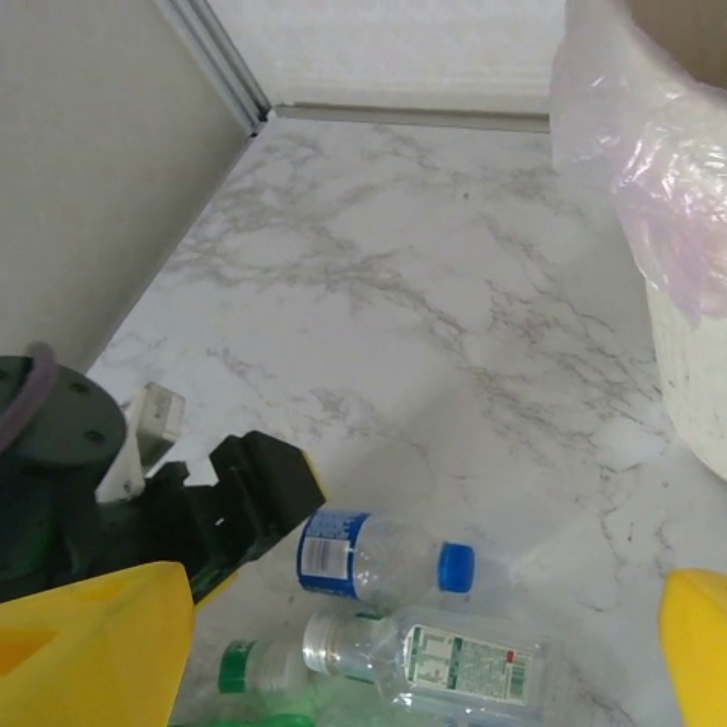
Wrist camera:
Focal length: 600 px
Prompt: If the gripper moves 13 centimetres in the direction it points, is it still short of the blue cap, or not? Write 1 for yes and 0 for no.
Response: 1

Prompt: By how much, and which way, is the blue cap off to the side of the gripper?
Response: right: 2.0 centimetres

Prompt: can u tell if the blue-capped bottle located at <380, 561> is left or right of gripper
Response: left

Prompt: How far forward of the tool tip is the blue-capped bottle located at <380, 561>, along the tool axis?
Response: approximately 22.9 centimetres

